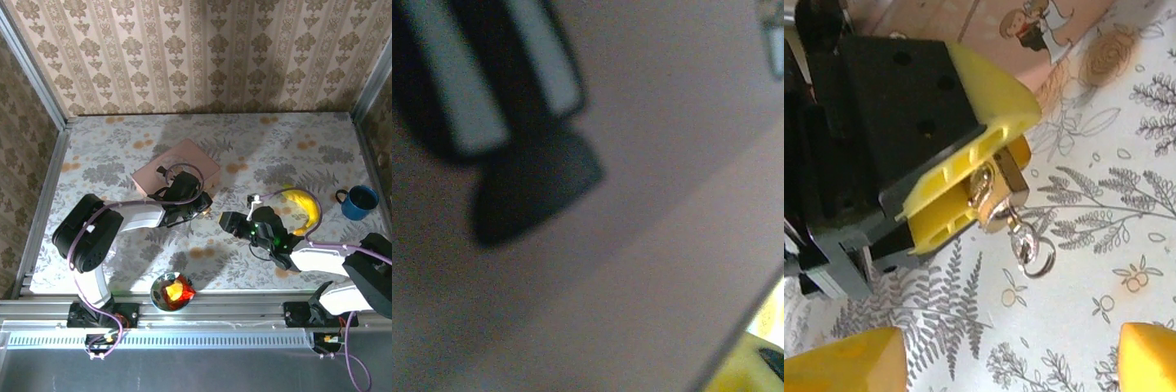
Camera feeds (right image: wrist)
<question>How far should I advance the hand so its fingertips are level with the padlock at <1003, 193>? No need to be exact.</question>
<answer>7 cm</answer>
